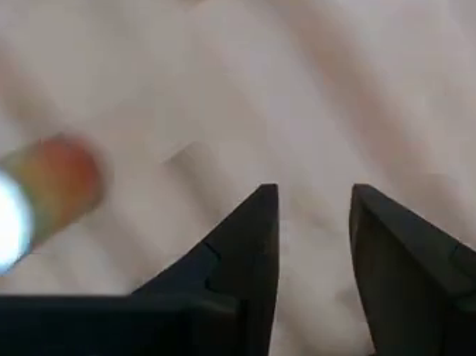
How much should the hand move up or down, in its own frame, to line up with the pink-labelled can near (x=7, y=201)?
Shift 7.8 centimetres down.
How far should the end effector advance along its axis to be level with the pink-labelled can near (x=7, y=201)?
13.6 centimetres from the fingertips.
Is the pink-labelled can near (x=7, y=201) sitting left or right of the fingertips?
Left.
